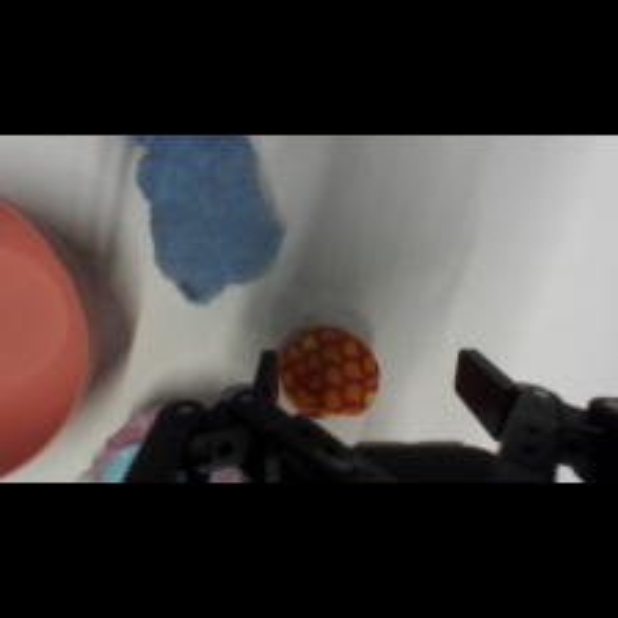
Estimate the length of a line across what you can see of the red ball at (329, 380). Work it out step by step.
True size ≈ 5.4 cm
Edges: (329, 326), (329, 415)
Size in the image = 415 − 326 = 89 px
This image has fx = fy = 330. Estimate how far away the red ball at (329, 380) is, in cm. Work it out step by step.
Distance from the camera = focal length × true size / size in the image = 330 × 5.4 / 89 = 20.0 cm
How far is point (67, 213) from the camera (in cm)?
21.6
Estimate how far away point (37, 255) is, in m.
0.210
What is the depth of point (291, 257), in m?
0.240
